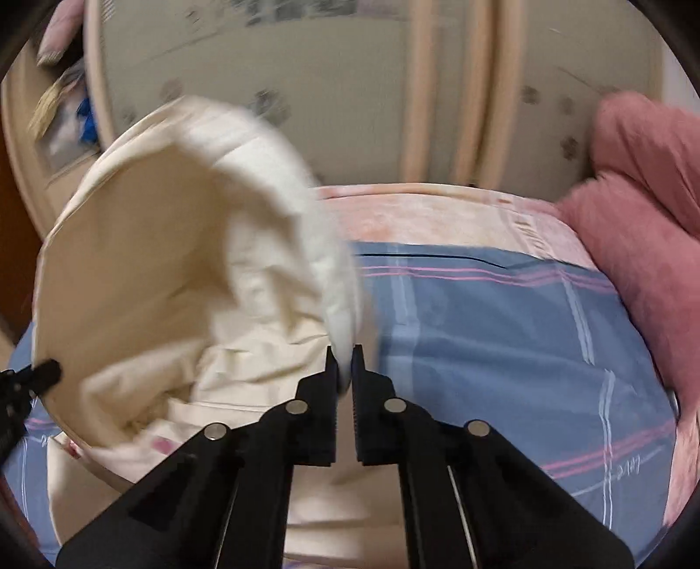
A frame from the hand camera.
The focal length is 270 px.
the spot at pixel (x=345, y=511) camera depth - 156 mm
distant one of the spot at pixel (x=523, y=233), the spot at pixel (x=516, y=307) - the spot at pixel (x=523, y=233)
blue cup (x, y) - blue cup not visible
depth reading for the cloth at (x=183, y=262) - 185 mm
